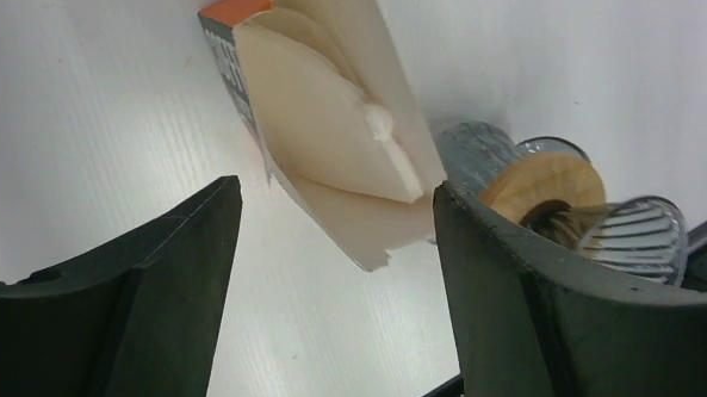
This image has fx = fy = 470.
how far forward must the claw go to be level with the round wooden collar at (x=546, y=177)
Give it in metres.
Something like 0.085 metres.

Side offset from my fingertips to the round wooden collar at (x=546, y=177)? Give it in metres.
0.132 metres to the right to line up with the round wooden collar at (x=546, y=177).

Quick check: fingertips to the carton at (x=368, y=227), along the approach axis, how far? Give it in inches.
It's 1.4 inches.

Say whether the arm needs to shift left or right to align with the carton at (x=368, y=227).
My answer: right.

